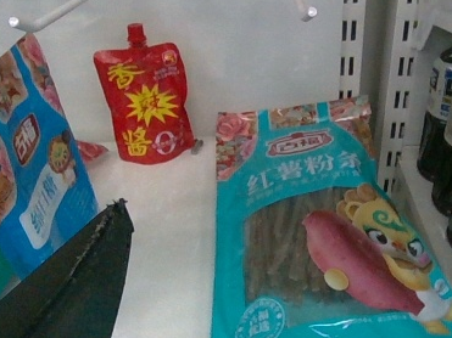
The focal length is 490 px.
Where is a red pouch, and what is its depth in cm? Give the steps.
Position in the image: (143, 77)
Edges: (108, 103), (185, 82)
Apparent span = √((185 - 108)² + (103 - 82)²) = 80 px
Real span ≈ 9.3 cm
Distance = focal length × real span / apparent span = 490 × 9.3 / 80 = 57.0 cm
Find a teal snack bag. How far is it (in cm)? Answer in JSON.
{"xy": [335, 302], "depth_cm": 37.2}
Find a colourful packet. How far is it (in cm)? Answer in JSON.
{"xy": [1, 131], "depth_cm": 32.7}
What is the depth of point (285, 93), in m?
0.645
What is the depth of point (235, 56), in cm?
61.3
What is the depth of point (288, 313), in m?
0.372
